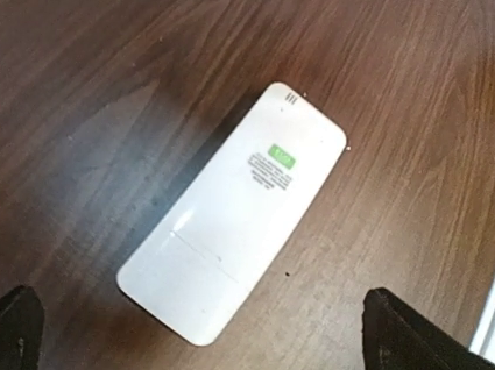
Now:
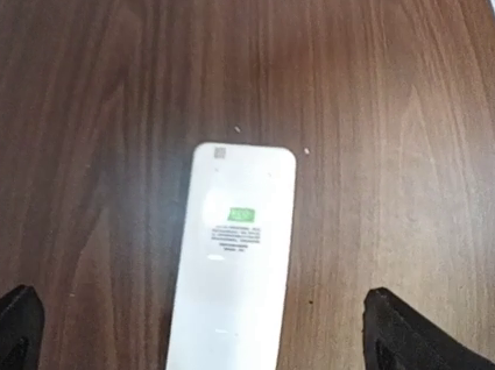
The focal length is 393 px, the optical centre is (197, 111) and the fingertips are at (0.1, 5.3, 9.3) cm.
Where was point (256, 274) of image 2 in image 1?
[268, 215]
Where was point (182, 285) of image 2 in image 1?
[196, 186]
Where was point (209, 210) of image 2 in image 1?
[257, 136]
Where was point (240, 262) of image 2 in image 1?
[259, 197]
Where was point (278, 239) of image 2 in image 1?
[301, 197]
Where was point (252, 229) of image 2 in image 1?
[284, 175]
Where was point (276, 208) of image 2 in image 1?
[312, 171]
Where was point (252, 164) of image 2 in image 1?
[312, 123]
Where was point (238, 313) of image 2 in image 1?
[232, 240]
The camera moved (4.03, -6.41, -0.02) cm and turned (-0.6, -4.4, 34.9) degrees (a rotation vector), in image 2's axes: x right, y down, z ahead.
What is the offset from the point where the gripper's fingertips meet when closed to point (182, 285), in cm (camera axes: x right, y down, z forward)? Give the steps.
Same point in image 1: (196, 186)
Lens distortion: too large to triangulate
Depth by eye ≈ 18.4 cm
Right of the camera ≈ -0.8 cm
Down from the camera ≈ 8.7 cm
From the fingertips = (right, down, depth) - fingertips = (-0.8, 8.7, 18.4) - (0.1, 5.3, 9.3) = (-0.9, 3.4, 9.1) cm
Between the fingers? no
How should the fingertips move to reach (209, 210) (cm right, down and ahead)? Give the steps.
Same point in image 1: (257, 136)
Lens distortion: small
With the camera's turn undone = (257, 136) rotated by (0.6, 4.4, -34.9) degrees = (289, 84)
Parallax in y = 84 - 210 = -126 px
Pixels from centre = 84 - 111 = -27 px
Depth = (focal length · move down - pixels from centre · move ahead) / parallax = (393 · (-6.41) - (-27) · (-0.02)) / (-126) = (-2519.13 - 0.54) / (-126) = -2519.67 / (-126) = 20.0 cm
Right of the camera = (x - centre x) · depth / focal length = (209 - 197) · 20.0 / 393 = 0.6 cm
Down from the camera = (y - centre y) · depth / focal length = (210 - 111) · 20.0 / 393 = 5.0 cm
From the fingertips = (right, down, depth) - fingertips = (0.6, 5.0, 20.0) - (0.1, 5.3, 9.3) = (0.5, -0.3, 10.7) cm
Between the fingers? no
